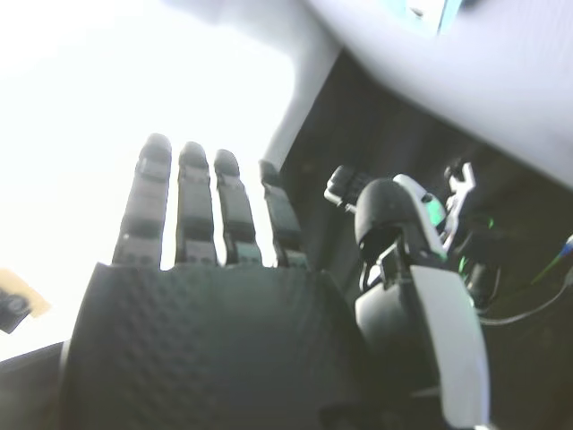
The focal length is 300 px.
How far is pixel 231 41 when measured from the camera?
60.5 centimetres

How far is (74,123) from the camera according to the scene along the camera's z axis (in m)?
0.47

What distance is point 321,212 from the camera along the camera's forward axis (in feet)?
3.44

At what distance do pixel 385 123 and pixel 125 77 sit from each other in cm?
77.1

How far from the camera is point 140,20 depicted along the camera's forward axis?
18.28 inches

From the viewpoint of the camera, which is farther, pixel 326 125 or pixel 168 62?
pixel 326 125

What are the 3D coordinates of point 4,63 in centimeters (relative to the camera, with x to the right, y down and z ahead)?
(-38.4, -22.8, 37.3)

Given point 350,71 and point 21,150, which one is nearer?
point 21,150

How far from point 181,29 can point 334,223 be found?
704mm

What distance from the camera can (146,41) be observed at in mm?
489

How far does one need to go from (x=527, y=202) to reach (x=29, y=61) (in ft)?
3.79

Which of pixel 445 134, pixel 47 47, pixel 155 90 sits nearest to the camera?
pixel 47 47

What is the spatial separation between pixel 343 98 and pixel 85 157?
780 mm

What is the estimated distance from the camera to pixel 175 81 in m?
0.56

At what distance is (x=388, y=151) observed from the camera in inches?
39.04

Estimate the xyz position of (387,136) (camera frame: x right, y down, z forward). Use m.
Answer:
(0.304, -0.332, 0.989)

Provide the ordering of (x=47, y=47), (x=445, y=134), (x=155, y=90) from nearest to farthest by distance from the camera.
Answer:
(x=47, y=47)
(x=155, y=90)
(x=445, y=134)

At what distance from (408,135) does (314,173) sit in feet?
1.08

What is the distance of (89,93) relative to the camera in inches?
18.36

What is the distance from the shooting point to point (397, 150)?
984mm

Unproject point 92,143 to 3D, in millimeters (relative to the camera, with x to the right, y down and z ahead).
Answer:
(-354, -161, 510)

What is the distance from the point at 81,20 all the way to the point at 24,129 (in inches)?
7.07
